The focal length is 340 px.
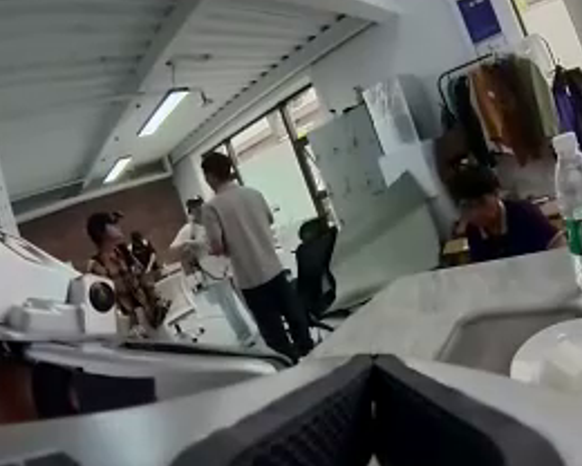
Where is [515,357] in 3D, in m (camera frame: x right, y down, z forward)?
(0.251, 0.154, 0.329)

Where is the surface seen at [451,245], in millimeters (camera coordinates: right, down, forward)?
(1196, 116, 2362)

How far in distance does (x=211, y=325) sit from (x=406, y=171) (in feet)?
10.098

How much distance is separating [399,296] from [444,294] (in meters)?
0.102

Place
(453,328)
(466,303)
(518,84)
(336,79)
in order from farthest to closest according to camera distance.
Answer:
(336,79) > (518,84) > (466,303) > (453,328)

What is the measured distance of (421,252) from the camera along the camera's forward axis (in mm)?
2932

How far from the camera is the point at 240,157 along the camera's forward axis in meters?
5.725

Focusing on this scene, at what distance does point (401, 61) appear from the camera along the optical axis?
9.854 ft

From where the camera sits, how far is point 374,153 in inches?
125.31

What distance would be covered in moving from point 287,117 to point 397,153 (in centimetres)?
227.5

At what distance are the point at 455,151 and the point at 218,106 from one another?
12.283 feet

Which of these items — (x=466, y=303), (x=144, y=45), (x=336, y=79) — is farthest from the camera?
(x=336, y=79)

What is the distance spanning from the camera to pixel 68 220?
5312 mm

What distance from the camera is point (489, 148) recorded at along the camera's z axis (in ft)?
7.523

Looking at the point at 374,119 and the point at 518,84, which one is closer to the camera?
the point at 518,84

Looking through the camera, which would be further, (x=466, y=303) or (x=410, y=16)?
(x=410, y=16)

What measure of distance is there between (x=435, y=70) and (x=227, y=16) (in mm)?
2013

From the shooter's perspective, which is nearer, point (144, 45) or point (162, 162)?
point (144, 45)

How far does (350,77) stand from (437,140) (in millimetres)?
1387

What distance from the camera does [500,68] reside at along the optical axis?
2.165 meters

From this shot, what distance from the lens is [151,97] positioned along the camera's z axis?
361.0 cm

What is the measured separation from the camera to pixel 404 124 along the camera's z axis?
112.49 inches

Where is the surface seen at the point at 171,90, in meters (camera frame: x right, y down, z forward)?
(-1.191, -1.317, 3.087)
